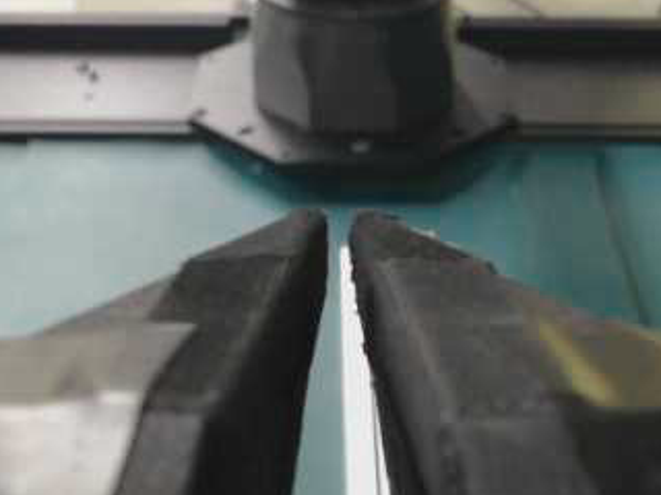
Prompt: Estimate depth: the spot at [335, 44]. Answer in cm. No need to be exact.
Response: 64 centimetres.

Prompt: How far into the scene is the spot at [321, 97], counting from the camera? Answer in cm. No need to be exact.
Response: 66 centimetres.

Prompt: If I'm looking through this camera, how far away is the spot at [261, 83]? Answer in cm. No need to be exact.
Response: 69 centimetres.

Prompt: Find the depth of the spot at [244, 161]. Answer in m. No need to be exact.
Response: 0.72 metres.

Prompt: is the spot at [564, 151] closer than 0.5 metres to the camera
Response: No.

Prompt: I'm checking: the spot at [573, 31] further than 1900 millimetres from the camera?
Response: No.

